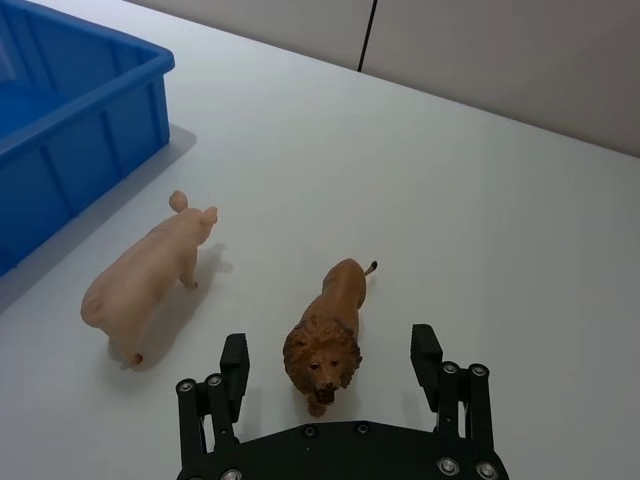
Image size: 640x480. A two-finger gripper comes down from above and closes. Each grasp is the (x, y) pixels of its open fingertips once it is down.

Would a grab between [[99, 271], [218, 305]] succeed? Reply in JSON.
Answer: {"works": true}

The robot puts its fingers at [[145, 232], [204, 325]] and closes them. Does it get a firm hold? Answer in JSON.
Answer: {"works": true}

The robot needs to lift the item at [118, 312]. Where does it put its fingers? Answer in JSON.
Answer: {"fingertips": [[116, 248], [224, 304]]}

